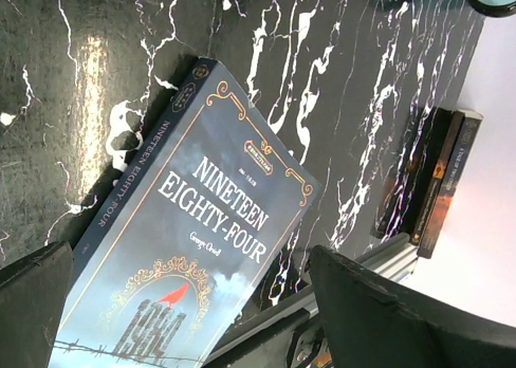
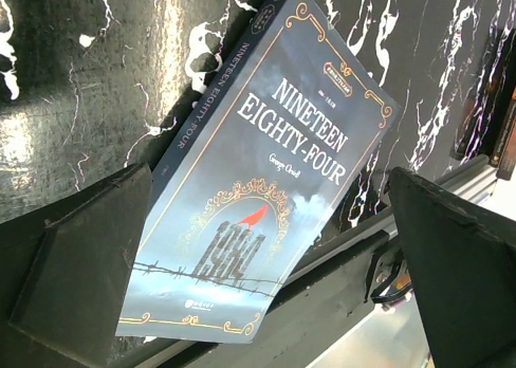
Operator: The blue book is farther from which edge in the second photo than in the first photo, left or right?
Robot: left
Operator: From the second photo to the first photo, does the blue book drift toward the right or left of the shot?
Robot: left
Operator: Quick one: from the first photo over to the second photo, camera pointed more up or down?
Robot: down
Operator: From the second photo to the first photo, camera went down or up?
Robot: up
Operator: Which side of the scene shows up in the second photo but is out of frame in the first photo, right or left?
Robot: left
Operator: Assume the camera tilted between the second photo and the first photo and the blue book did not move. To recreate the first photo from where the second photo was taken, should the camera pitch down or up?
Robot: up
